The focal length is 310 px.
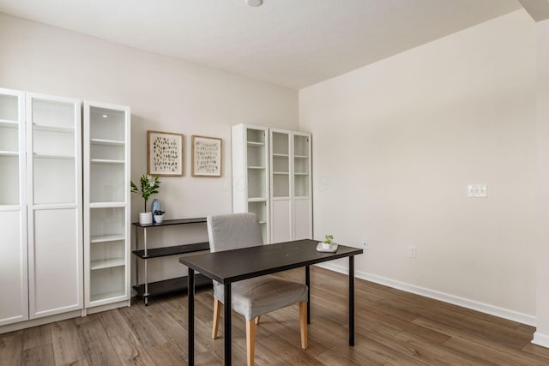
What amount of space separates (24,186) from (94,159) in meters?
0.58

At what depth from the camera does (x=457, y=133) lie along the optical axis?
304 centimetres

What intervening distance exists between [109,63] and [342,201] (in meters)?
3.14

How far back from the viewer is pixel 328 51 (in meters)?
3.48

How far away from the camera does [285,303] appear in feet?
7.02

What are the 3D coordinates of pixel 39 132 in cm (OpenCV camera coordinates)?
(-205, -44, 274)

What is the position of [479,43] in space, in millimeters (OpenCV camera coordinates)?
(1882, -1281, 2881)

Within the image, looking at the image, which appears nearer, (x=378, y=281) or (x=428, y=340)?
(x=428, y=340)

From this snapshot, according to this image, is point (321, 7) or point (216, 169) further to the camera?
point (216, 169)

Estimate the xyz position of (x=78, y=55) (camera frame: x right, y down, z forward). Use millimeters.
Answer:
(-1898, -1238, 3045)

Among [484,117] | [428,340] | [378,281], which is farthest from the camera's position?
[378,281]

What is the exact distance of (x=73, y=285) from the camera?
2.75m

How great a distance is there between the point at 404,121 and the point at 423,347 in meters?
2.27

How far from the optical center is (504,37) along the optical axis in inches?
107

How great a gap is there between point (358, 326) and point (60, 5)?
3.61 meters

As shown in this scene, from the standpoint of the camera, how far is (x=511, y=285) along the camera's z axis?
8.87ft

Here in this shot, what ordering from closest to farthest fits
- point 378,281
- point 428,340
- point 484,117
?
point 428,340
point 484,117
point 378,281

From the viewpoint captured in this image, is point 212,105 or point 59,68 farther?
point 212,105

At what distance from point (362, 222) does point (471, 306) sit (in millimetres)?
1414

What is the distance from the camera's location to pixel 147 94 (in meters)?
3.45

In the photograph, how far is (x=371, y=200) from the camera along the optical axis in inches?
151

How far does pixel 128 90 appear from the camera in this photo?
333cm

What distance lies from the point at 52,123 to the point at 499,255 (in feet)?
13.5
